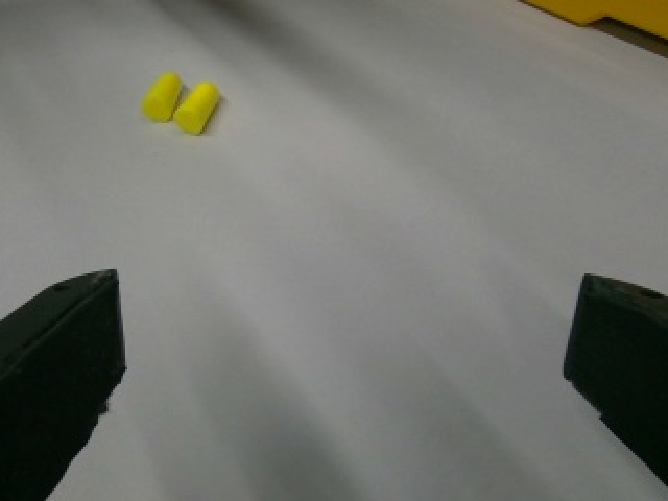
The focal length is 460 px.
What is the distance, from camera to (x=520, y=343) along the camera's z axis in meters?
0.133

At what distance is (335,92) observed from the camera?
200 millimetres

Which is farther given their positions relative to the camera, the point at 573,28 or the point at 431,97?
the point at 573,28

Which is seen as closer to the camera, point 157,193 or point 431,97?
point 157,193

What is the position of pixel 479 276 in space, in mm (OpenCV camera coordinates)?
(45, 8, 146)

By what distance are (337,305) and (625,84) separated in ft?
0.501

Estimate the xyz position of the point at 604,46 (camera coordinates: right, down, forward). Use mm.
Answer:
(118, -89, 207)

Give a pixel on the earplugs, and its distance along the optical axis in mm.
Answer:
[197,109], 185 mm

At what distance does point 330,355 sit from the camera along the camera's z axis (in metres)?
0.133

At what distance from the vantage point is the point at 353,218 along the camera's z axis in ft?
0.529

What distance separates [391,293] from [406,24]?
0.150m

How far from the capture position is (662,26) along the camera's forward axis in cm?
19.4

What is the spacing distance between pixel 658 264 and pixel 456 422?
0.082 meters

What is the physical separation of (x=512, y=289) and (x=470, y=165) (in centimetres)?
5.2

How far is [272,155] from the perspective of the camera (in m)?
0.180

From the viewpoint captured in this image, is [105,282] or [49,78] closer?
[105,282]

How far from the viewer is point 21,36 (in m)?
0.244

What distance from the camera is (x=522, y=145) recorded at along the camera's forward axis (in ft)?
0.580
